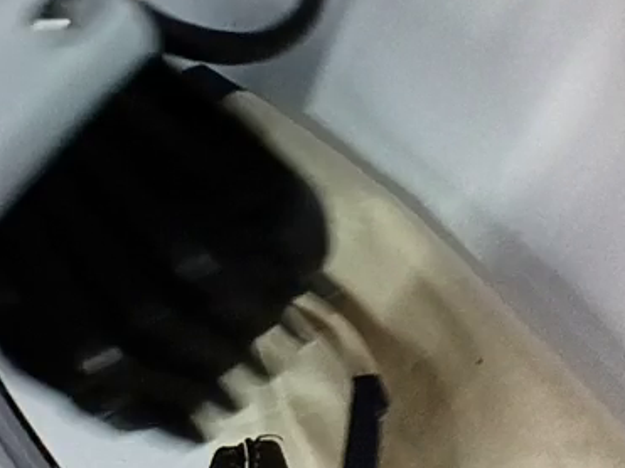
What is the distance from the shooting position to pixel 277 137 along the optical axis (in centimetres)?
16.6

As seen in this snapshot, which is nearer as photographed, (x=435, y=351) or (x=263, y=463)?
(x=263, y=463)

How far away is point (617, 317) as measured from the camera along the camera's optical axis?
0.435 feet

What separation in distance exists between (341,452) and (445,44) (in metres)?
0.115

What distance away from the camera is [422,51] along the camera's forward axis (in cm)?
15.3

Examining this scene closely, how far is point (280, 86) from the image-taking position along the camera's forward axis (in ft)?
0.569

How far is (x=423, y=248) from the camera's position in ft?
0.488

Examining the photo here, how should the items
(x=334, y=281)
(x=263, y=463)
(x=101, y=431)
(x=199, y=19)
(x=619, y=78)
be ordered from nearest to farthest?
(x=263, y=463)
(x=619, y=78)
(x=334, y=281)
(x=199, y=19)
(x=101, y=431)

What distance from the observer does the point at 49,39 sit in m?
0.058

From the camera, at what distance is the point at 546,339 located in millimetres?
140

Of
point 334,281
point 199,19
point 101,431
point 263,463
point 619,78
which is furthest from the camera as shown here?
point 101,431

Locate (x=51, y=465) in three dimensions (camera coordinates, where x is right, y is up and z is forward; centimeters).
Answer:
(-11.9, -11.2, 23.9)

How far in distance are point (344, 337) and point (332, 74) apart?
0.247ft

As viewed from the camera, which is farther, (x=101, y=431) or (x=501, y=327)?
(x=101, y=431)

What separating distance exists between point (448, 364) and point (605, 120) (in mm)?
73

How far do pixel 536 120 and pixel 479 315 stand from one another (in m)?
0.051

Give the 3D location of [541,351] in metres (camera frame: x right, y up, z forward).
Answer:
(0.057, -0.030, 0.136)

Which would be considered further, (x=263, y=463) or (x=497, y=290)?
(x=497, y=290)

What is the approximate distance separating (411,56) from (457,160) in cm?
3.2

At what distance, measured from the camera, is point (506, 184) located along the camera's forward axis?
0.145 m

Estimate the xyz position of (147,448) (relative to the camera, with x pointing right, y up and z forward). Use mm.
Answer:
(-61, -83, 204)

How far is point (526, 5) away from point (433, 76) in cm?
3.2

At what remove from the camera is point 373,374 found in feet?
0.499
